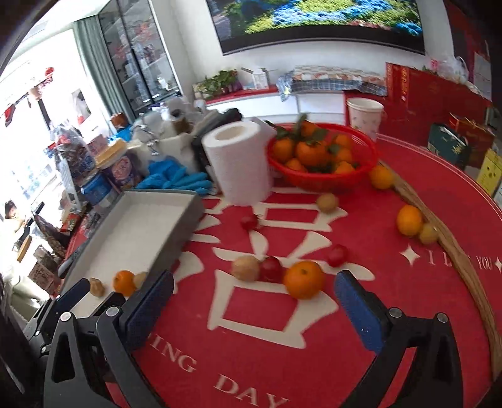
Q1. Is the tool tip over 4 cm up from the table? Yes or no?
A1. yes

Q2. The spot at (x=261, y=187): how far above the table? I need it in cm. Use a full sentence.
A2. Relative to the table, the height of the spot at (x=261, y=187) is 2.3 cm.

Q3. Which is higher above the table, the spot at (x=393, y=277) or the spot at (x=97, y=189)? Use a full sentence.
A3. The one that's higher is the spot at (x=97, y=189).

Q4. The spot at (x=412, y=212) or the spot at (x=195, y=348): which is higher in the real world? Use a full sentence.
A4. Of the spot at (x=412, y=212) and the spot at (x=195, y=348), the spot at (x=412, y=212) is higher.

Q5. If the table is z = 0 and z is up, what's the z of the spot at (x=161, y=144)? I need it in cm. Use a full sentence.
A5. Relative to the table, the height of the spot at (x=161, y=144) is 9.4 cm.

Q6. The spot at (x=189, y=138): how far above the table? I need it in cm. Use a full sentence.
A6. Measured up from the table, the spot at (x=189, y=138) is at 8.7 cm.

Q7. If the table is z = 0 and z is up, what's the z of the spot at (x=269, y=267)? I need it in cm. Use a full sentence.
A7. Relative to the table, the height of the spot at (x=269, y=267) is 1.9 cm.

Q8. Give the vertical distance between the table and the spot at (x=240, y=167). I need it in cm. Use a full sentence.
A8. Relative to the table, the height of the spot at (x=240, y=167) is 6.3 cm.

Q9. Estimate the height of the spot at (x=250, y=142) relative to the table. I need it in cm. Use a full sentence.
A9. The spot at (x=250, y=142) is 9.0 cm above the table.

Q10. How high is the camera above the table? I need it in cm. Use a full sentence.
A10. The camera is 18.3 cm above the table.

